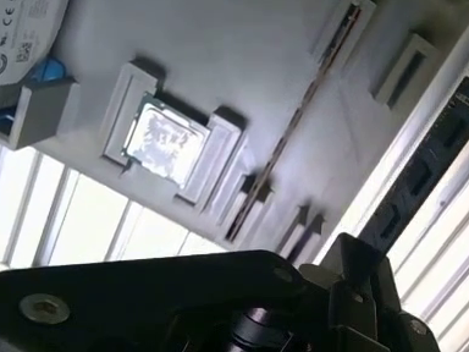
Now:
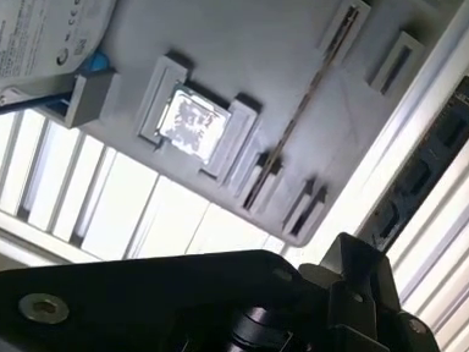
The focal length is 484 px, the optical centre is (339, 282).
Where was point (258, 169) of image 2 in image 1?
[243, 195]
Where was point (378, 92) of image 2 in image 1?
[383, 105]
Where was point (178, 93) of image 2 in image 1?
[147, 107]
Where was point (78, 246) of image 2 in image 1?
hidden
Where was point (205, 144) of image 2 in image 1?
[180, 166]
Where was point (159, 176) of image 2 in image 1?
[129, 202]
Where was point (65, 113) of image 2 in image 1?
[9, 131]
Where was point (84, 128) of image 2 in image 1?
[40, 147]
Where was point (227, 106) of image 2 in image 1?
[206, 122]
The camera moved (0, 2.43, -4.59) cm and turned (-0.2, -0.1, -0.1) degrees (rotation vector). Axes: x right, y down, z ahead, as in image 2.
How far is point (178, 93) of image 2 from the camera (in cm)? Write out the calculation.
In image 1: (147, 107)
Lens distortion: small
Corrected for the turn = (147, 107) rotated by (0.2, 0.1, 0.1) degrees = (148, 105)
Shift in x = 148 - 178 = -30 px
Pixels from centre = 148 - 339 = -191 px
Depth = (focal length * move right - pixels from centre * move ahead) / shift = (484 * 0 - (-191) * (-4.59)) / (-30) = (0 - 876.69) / (-30) = -876.69 / (-30) = 29.2 cm
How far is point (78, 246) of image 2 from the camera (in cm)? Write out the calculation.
In image 1: hidden, so can't triangulate
Depth ~ 36.6 cm
